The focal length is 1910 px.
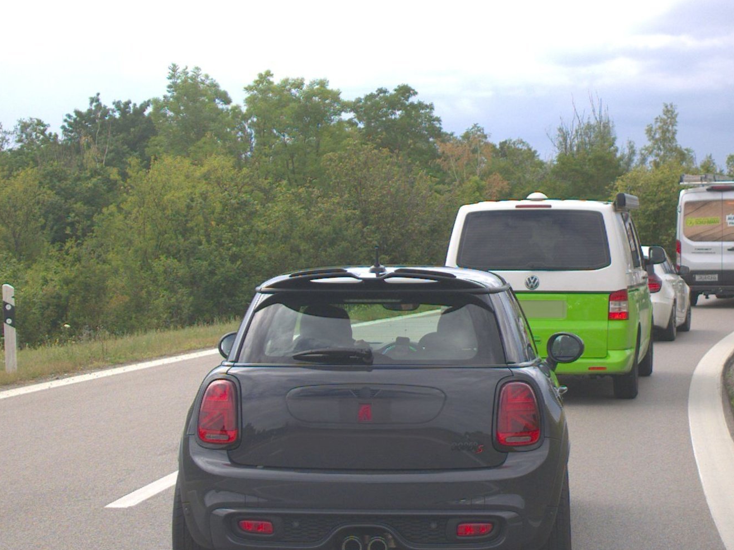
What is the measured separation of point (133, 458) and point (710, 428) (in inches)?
195

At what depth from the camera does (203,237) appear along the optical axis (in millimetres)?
47296

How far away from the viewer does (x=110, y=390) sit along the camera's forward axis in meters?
19.8

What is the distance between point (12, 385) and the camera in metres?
20.7

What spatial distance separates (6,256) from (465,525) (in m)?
44.1

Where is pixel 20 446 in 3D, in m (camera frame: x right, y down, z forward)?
(-2.65, 1.31, 14.66)

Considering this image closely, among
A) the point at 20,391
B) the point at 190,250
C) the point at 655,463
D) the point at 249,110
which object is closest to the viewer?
the point at 655,463

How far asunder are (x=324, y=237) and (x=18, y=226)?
27.7 ft

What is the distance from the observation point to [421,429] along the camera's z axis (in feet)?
26.0

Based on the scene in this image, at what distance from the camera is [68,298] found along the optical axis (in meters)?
42.3

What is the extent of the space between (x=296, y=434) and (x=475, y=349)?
82 centimetres

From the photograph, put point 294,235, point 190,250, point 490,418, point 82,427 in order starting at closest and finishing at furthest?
1. point 490,418
2. point 82,427
3. point 190,250
4. point 294,235

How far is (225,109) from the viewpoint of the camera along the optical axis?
61018 mm

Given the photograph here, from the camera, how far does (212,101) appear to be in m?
62.8

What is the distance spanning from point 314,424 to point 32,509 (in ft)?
12.7

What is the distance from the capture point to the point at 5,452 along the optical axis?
14.1m

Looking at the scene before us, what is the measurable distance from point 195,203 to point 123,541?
1500 inches

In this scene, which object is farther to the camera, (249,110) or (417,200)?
(249,110)

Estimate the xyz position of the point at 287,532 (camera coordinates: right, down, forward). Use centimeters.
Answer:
(-33, 105, 780)

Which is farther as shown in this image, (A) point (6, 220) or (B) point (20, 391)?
(A) point (6, 220)

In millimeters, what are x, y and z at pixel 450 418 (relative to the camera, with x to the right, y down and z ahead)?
(342, 581, 7825)

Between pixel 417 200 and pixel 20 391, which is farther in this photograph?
pixel 417 200

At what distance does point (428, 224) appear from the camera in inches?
2059
